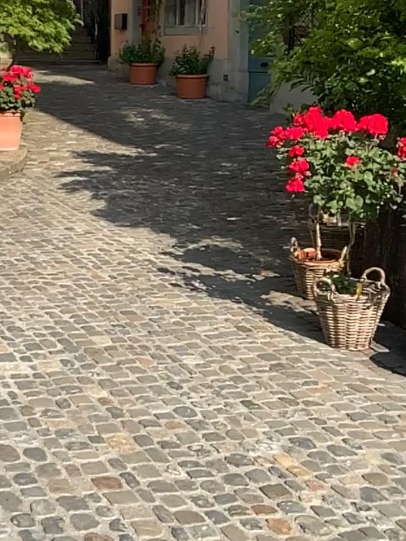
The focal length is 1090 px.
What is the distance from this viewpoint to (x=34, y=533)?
3182mm

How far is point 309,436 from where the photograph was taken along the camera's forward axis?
13.4 ft

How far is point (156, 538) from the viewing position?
322 cm

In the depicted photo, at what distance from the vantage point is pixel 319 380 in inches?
188

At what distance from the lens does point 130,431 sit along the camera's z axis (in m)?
4.01

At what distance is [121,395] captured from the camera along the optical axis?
4379 mm

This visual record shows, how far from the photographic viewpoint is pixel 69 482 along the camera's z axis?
354 cm
